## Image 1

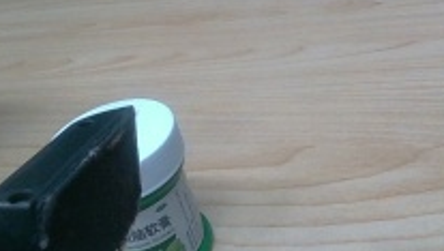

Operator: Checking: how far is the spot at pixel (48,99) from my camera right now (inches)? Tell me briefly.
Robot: Around 11.8 inches.
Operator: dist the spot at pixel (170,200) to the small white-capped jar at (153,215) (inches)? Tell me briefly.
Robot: I'd say 0.3 inches.
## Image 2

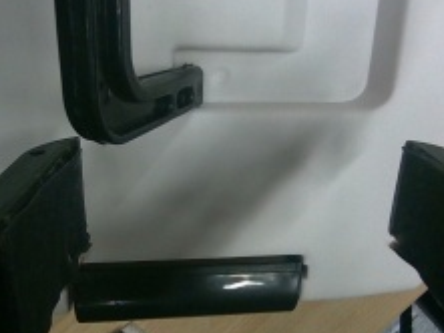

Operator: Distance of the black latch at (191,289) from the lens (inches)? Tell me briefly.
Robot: It's about 5.1 inches away.
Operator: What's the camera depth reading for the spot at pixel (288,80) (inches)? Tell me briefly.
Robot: Maybe 4.7 inches.
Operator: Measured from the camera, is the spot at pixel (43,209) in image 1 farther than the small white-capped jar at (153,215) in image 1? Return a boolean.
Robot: False
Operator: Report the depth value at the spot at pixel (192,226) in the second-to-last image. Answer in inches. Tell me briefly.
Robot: Looks like 6.5 inches.
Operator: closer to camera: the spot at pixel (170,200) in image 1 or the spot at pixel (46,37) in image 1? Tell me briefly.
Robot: The spot at pixel (170,200) in image 1 is closest.
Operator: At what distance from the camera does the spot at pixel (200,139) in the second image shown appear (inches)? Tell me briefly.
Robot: Looks like 4.6 inches.
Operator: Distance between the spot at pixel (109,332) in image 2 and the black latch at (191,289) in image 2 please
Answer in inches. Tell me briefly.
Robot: Estimated: 2.1 inches.
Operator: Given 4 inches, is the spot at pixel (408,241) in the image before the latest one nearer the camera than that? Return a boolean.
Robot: False
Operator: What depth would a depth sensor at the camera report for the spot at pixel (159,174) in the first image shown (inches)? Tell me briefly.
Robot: Maybe 5.6 inches.
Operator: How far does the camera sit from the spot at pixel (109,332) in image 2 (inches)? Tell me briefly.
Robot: I'd say 6.4 inches.
